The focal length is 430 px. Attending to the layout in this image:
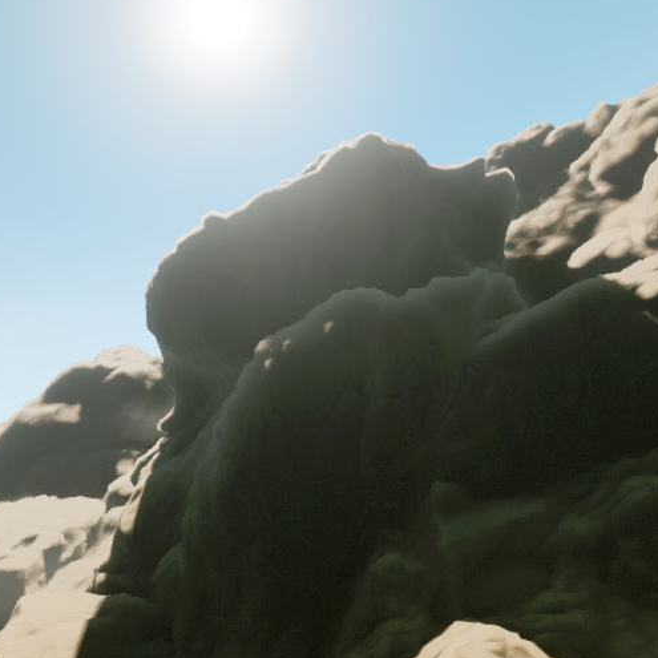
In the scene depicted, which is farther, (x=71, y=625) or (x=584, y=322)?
(x=71, y=625)

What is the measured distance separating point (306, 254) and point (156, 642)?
3248cm

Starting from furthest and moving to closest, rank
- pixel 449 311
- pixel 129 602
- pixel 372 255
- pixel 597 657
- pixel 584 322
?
1. pixel 372 255
2. pixel 129 602
3. pixel 449 311
4. pixel 584 322
5. pixel 597 657

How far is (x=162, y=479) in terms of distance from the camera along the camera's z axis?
4579cm

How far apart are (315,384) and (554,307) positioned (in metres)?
14.9

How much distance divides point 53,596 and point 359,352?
33073 mm

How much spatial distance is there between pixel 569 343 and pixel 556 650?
1649cm

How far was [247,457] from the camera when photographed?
24513 millimetres

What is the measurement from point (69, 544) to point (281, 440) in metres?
67.3

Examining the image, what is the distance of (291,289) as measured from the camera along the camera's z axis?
45.2 meters

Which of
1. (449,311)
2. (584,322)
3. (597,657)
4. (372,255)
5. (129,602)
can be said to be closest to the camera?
(597,657)

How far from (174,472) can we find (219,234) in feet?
83.9

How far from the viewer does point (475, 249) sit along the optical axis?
5265 centimetres

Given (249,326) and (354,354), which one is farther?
(249,326)

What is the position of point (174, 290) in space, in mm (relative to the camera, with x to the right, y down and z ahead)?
(-17403, -4584, 49954)

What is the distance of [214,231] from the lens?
1929 inches

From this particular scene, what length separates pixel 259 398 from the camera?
1015 inches

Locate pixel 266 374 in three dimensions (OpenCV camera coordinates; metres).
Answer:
(-3.62, 2.58, 25.83)

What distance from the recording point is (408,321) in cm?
2671

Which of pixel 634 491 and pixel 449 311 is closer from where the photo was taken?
pixel 634 491

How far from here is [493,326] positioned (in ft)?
98.3

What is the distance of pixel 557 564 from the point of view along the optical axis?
16273 mm

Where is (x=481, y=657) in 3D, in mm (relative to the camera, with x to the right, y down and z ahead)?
(4095, 8676, 11618)
